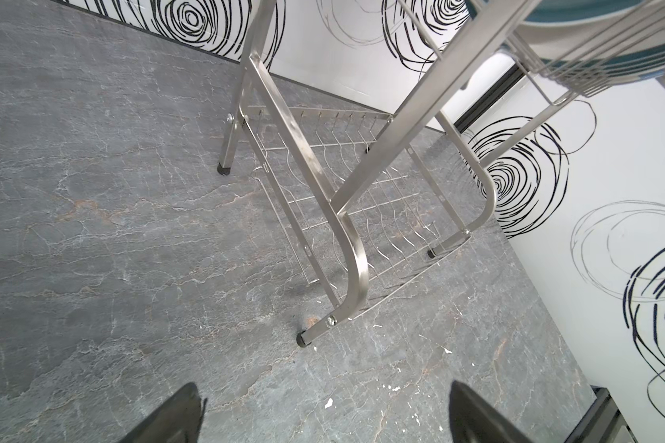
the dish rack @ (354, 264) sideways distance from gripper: right 2cm
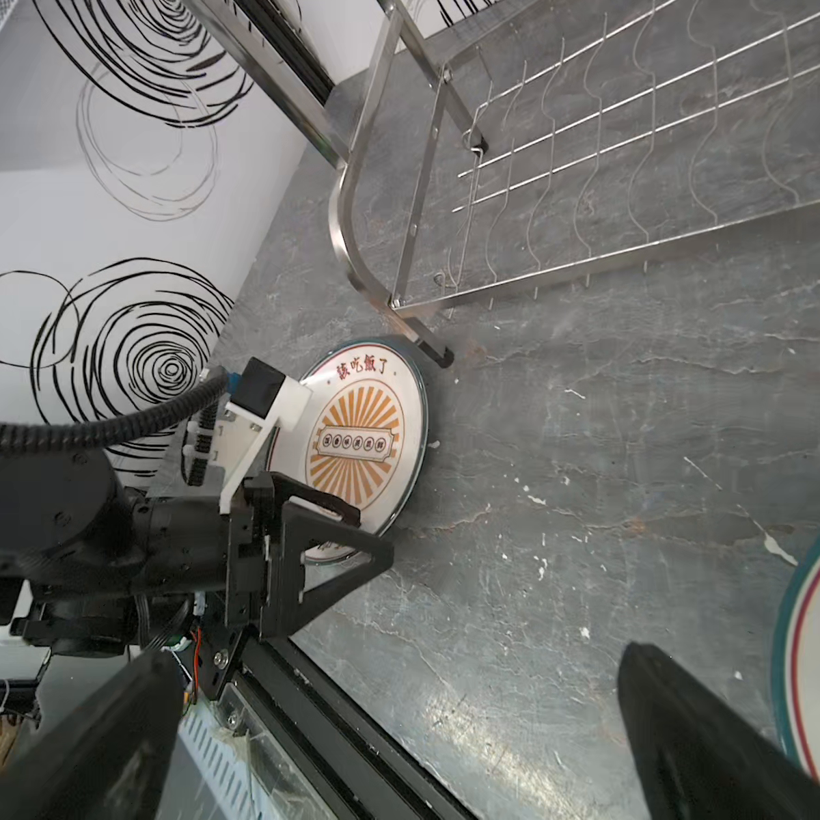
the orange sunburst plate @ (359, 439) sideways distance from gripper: left 3cm
